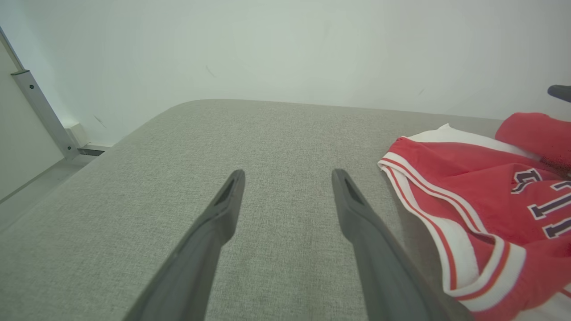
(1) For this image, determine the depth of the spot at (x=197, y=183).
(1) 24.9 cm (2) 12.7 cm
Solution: (1)
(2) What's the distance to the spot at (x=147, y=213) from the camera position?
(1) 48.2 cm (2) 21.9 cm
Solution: (2)
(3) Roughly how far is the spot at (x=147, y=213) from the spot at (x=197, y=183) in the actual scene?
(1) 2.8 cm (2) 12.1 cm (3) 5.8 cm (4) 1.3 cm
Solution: (3)
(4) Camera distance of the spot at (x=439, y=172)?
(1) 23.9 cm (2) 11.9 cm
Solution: (1)
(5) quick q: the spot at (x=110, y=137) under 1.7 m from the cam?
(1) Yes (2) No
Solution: (1)
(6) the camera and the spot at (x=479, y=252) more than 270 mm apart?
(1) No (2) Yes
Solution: (1)
